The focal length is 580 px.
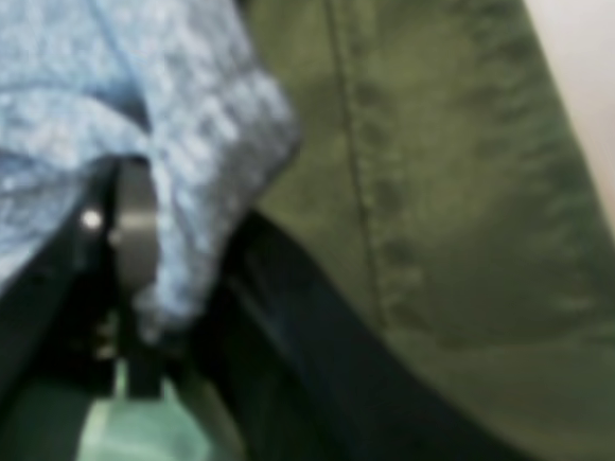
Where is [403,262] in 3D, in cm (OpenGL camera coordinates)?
(2.2, -0.8, -15.5)

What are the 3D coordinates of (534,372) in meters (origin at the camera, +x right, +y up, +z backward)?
(0.050, -0.033, -0.150)

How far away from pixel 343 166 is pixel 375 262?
2.7 cm

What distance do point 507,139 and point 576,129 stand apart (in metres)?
0.02

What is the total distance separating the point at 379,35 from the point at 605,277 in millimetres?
82

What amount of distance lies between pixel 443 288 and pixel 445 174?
29mm

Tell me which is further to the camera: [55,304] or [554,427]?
[554,427]

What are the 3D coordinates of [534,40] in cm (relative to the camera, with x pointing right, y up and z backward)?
(5.6, 4.9, -16.7)

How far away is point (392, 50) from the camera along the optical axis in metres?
0.17

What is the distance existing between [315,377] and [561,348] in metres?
0.10

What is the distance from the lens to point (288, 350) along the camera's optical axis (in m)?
0.07

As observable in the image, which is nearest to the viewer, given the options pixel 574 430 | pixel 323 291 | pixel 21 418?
pixel 21 418

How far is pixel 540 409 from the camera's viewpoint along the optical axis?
0.15 metres

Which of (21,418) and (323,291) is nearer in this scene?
(21,418)

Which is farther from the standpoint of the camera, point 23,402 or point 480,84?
point 480,84

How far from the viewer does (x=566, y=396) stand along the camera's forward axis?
14.9cm

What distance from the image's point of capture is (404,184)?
160 millimetres

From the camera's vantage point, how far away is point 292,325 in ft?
0.24

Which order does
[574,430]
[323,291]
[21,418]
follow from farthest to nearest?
[574,430] > [323,291] > [21,418]

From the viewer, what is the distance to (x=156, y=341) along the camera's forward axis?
0.10 m

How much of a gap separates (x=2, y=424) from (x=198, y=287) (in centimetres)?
4.1

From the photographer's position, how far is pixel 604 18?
0.554 feet

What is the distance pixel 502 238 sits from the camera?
157 mm
